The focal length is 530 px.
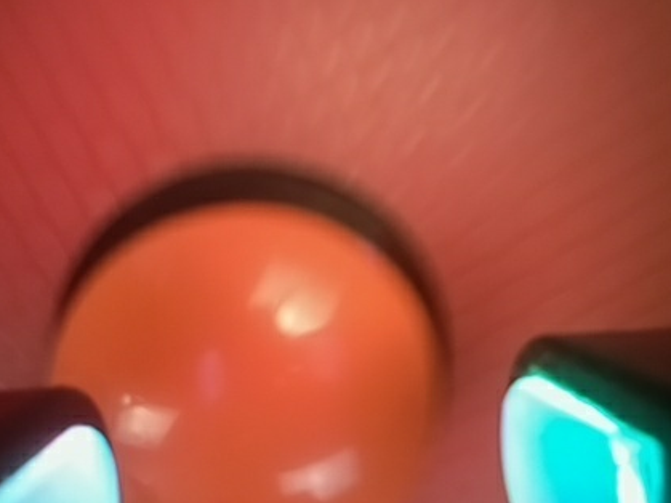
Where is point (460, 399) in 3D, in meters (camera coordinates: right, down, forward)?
(0.032, 0.038, 0.137)

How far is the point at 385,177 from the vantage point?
0.130 metres

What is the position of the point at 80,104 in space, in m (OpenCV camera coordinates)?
(-0.060, -0.035, 0.120)

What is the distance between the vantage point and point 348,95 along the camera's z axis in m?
0.127

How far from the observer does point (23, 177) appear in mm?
120

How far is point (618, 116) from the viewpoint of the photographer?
5.31 inches

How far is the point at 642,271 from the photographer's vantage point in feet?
0.458

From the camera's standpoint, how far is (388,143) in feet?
0.423

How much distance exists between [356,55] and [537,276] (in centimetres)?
7.2

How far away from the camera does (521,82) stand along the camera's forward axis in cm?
13.1

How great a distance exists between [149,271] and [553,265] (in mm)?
99

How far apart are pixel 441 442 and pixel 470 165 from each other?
0.234ft

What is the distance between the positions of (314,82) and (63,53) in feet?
0.197

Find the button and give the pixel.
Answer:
(245, 383)

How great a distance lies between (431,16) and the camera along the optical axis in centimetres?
12.7
